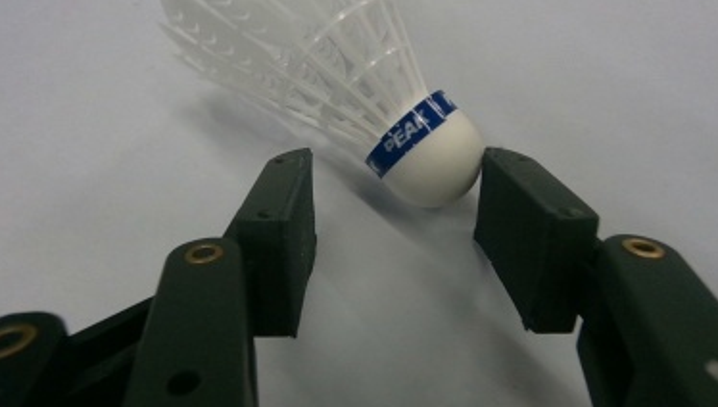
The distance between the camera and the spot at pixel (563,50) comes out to 0.134 m.
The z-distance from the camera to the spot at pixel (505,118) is 0.124 m.
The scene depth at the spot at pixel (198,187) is 0.119 m.
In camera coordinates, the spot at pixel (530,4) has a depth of 0.143 m.
